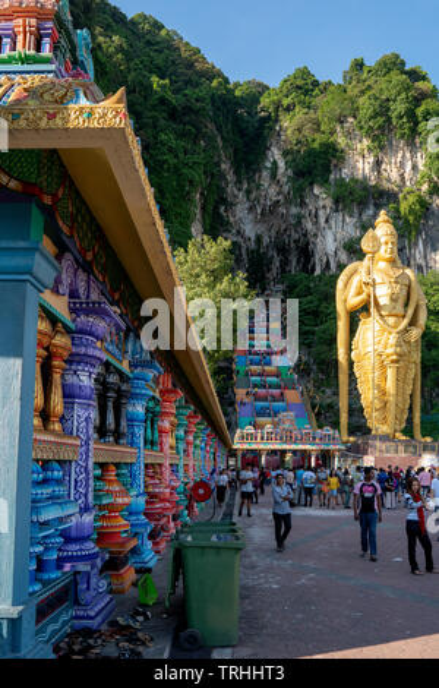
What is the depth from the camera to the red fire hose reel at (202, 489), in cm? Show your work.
Opposite edges: (201, 479), (201, 502)
True size across the line of sight ~ 31.9 cm
Size in the image = 502 - 479 = 23 px
Focal length ~ 590 px
Distance from the camera = focal length * true size / size in the image = 590 * 31.9 / 23 = 818.3 cm
